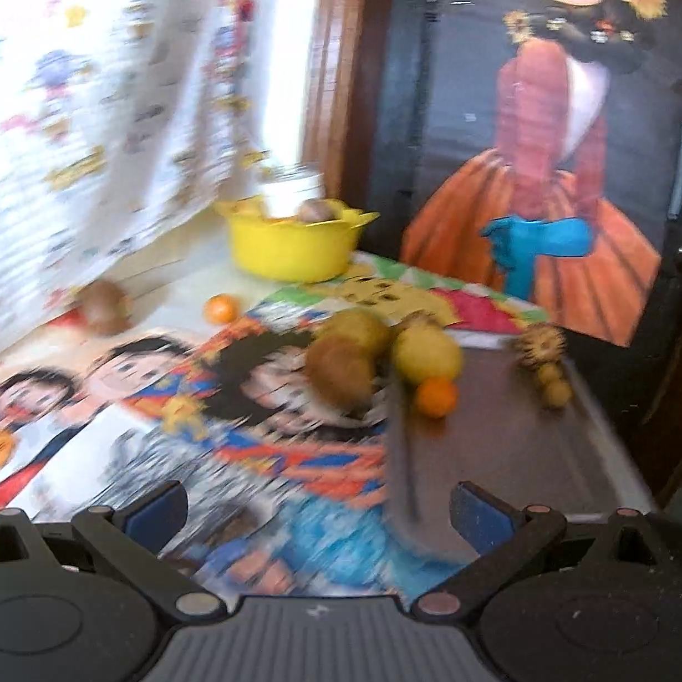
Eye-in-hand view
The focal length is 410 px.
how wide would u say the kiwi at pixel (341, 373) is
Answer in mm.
52 millimetres.
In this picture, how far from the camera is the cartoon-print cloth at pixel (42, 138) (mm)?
225 millimetres.
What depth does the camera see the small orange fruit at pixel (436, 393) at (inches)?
12.4 inches.
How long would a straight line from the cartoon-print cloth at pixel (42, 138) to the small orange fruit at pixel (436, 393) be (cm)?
38.0 centimetres.
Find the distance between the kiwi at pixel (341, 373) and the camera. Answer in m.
0.300 metres.
